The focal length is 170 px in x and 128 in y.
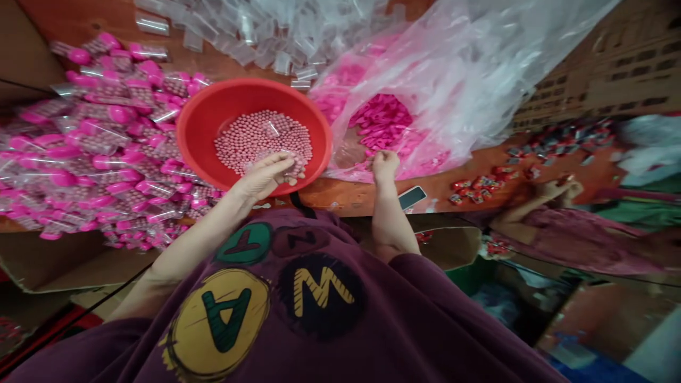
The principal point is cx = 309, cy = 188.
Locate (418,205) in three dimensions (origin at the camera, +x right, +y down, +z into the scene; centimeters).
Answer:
(44.1, 9.3, 67.8)

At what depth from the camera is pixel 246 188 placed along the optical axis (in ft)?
0.922

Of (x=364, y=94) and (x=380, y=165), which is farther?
(x=380, y=165)

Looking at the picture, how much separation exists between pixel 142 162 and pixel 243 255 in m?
0.371

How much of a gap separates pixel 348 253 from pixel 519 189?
1.142 meters

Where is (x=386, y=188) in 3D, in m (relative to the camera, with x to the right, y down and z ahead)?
(0.184, -0.002, 0.401)

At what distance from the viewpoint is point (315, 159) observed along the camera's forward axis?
0.466 meters

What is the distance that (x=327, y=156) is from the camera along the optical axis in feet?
1.432

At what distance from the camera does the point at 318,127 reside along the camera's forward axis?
415mm

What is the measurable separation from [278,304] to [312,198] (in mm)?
430

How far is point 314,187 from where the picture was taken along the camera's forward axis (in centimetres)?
55.4

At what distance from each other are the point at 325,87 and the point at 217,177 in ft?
1.308

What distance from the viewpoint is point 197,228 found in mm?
273

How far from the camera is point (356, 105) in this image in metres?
0.330

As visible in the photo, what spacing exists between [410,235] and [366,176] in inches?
10.68

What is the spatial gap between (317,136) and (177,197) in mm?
446

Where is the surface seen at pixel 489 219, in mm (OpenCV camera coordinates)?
(938, 210, 875)

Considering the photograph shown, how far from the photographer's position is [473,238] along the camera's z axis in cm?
87.2

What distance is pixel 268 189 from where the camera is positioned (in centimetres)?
31.7
